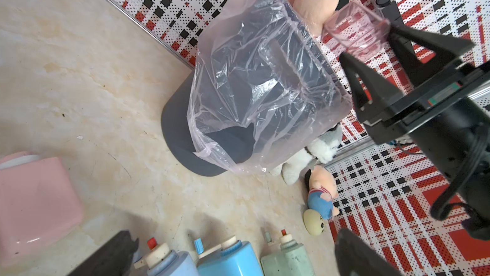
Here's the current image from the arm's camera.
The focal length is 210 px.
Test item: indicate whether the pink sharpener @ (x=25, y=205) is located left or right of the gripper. The answer is left.
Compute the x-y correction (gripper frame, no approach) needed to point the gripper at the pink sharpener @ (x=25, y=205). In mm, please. It's 163 mm left and 41 mm down.
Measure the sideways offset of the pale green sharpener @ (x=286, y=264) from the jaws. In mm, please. Just about 100 mm right.
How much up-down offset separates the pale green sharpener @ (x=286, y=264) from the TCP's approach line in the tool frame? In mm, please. Offset is 308 mm down.
